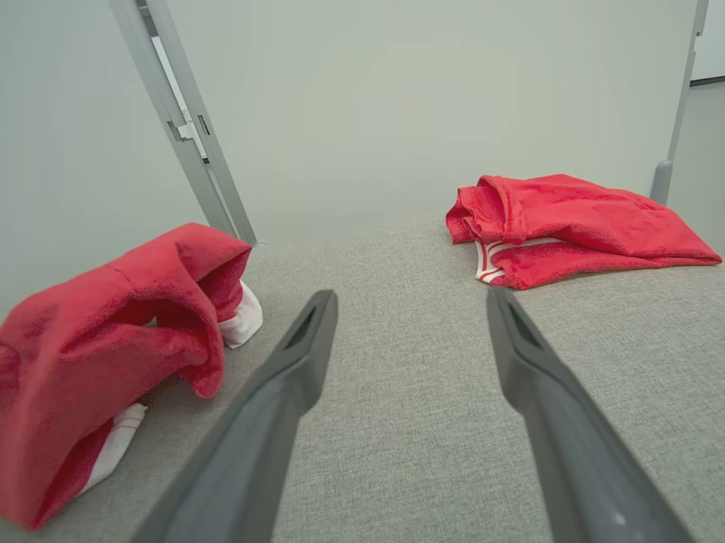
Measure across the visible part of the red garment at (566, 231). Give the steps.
Real size ≈ 21.9 cm
Endpoints: (451, 233), (691, 230)
Size in pixels = √((691 - 451)² + (233 - 230)²) = 240 px
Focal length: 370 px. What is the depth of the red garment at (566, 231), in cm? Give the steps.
Depth = focal length × real size / size in pixels = 370 × 21.9 / 240 = 33.8 cm
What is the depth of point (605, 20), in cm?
70.1
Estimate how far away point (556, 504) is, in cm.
6.4
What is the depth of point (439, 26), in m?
0.658
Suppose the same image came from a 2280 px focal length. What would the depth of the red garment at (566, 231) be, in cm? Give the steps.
Depth = focal length × real size / size in pixels = 2280 × 21.9 / 240 = 208.1 cm
